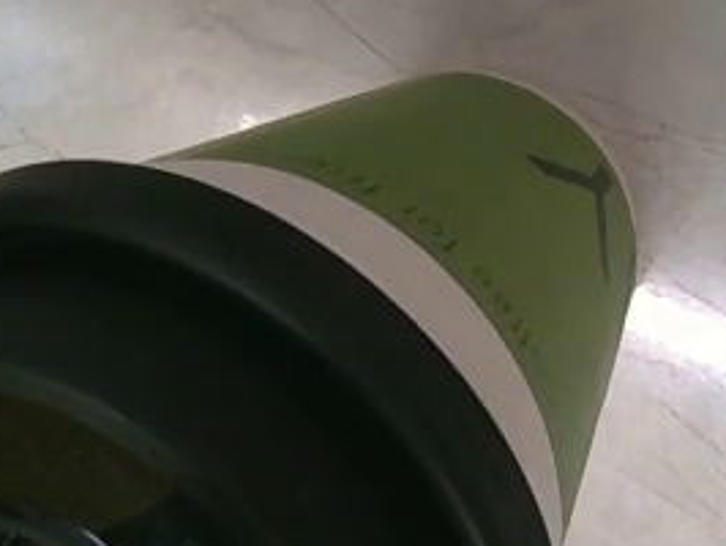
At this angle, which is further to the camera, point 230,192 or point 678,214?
point 678,214

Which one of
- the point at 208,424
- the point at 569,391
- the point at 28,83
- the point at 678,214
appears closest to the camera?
the point at 208,424

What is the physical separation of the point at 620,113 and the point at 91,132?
121 millimetres

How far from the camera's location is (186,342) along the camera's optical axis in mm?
98

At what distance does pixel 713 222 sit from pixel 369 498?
0.122 meters

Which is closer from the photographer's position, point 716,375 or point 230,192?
point 230,192

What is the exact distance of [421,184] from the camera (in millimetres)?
126

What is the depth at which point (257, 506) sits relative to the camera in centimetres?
9.1

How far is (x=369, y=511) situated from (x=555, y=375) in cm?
3.6

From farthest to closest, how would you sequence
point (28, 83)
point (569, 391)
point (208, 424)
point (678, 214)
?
point (28, 83) > point (678, 214) > point (569, 391) > point (208, 424)

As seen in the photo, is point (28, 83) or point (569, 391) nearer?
point (569, 391)

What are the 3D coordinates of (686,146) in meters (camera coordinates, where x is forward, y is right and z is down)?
(0.192, 0.059, -0.023)

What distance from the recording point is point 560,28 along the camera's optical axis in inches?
7.63

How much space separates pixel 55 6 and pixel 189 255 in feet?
0.531

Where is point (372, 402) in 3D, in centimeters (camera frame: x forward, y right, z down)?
(9.4, 0.1, 1.1)

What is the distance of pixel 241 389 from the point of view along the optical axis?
9.6 cm

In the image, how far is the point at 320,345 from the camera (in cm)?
9.5

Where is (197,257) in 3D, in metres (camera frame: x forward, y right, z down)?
(0.098, -0.014, -0.001)

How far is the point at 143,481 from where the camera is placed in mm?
98

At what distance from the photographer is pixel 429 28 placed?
0.205 meters

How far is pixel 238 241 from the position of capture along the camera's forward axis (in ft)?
0.327

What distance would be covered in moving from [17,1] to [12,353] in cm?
16.7

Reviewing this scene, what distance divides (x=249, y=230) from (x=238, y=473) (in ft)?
0.075
